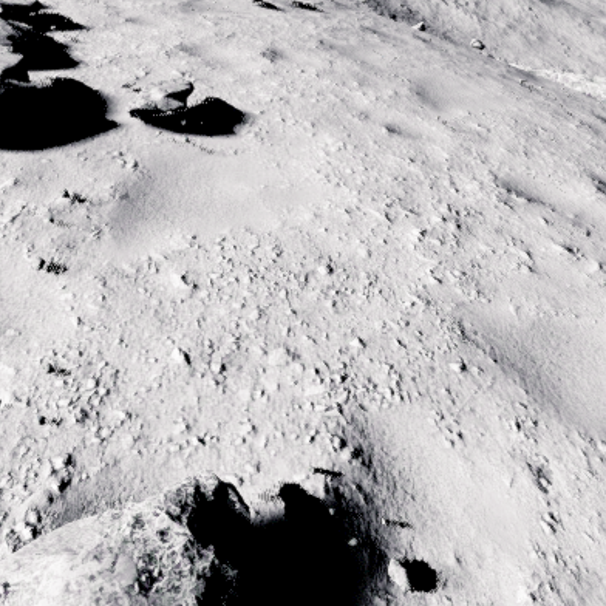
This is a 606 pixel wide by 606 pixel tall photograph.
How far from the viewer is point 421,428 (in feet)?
7.45

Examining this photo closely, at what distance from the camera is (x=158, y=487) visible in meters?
1.88

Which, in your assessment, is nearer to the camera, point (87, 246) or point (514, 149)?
point (87, 246)

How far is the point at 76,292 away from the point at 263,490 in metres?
1.47

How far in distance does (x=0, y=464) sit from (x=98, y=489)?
398 millimetres

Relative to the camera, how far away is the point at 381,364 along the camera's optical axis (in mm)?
2539

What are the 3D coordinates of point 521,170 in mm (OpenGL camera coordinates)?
(2047, 1245, -4695)

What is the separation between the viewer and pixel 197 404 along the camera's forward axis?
218cm

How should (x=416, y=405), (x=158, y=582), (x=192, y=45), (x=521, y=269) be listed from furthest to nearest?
(x=192, y=45)
(x=521, y=269)
(x=416, y=405)
(x=158, y=582)

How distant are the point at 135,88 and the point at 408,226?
10.3 ft

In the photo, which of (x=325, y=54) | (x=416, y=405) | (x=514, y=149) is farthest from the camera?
(x=325, y=54)

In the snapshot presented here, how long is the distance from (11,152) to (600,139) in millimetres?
6286

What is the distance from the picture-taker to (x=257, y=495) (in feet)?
6.28

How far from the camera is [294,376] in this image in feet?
7.85

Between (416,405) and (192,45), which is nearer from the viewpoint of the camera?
(416,405)

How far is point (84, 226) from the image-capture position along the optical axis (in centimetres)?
303

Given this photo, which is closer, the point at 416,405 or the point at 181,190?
the point at 416,405

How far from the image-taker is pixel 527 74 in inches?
351

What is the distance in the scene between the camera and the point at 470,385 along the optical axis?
8.27 ft

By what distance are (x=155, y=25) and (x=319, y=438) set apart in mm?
6574

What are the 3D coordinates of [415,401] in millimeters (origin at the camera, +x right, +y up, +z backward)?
(532, -468, -2388)

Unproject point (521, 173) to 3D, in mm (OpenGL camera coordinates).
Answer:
(2023, 1202, -4641)

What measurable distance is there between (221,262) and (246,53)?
4.32 metres
